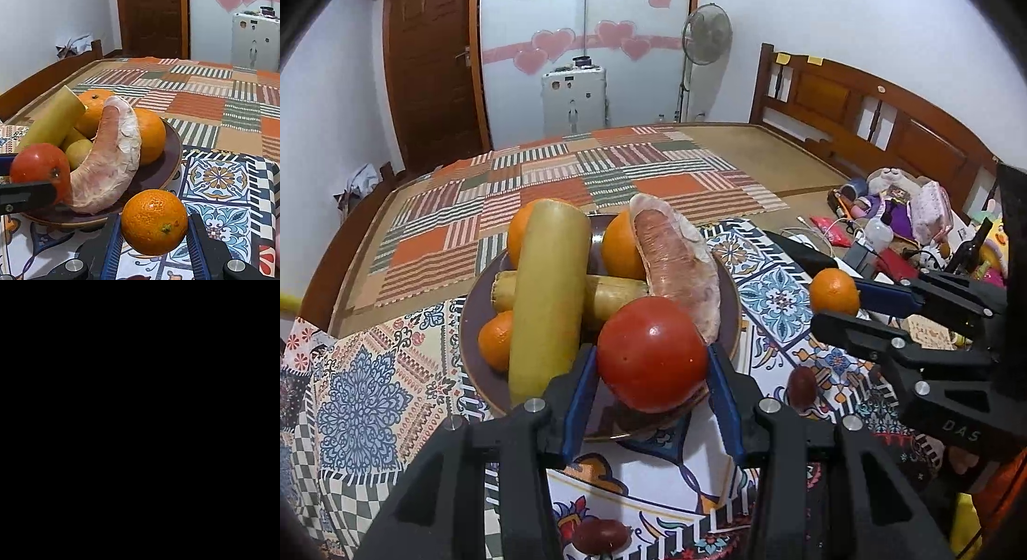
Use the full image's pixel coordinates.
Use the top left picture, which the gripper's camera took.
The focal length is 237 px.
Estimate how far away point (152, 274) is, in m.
0.161
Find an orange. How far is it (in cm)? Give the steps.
Pixel: (154, 222)
Endpoints: (154, 189), (154, 256)
Span in the image = 256 − 189 = 67 px
Real span ≈ 3.3 cm
Distance = focal length × real span ÷ span in the image = 237 × 3.3 ÷ 67 = 11.7 cm
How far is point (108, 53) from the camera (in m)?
2.601
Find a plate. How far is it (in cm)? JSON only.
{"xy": [172, 155], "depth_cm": 23.3}
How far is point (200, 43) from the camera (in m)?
1.842
